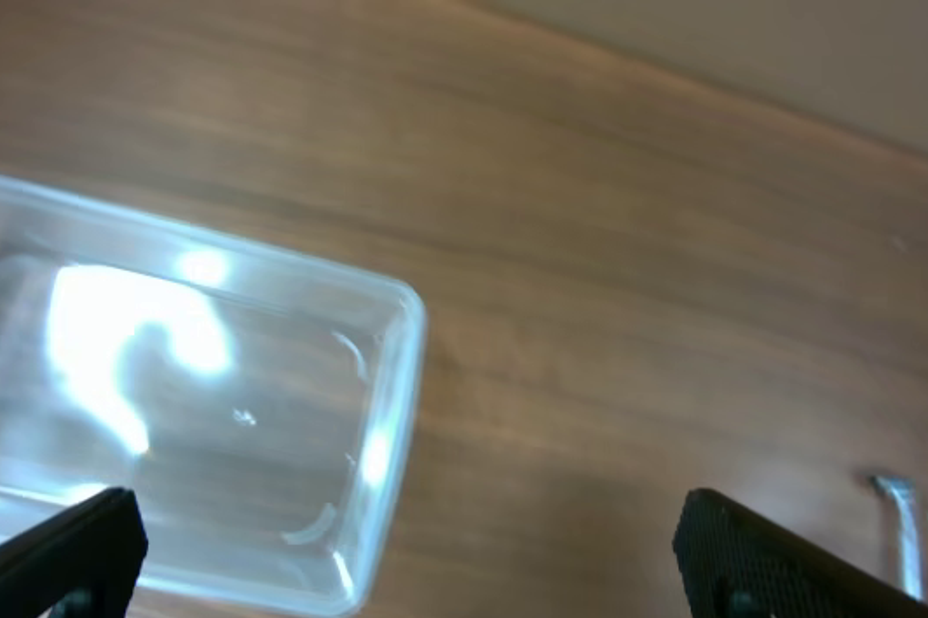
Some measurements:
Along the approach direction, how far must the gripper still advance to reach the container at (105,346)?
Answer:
about 27.0 cm
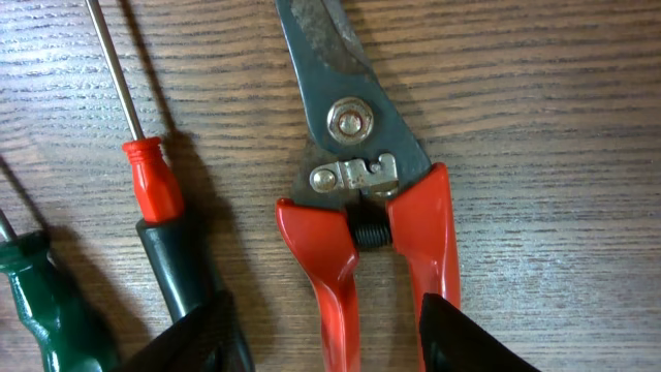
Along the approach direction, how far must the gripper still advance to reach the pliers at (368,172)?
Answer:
about 1.4 cm
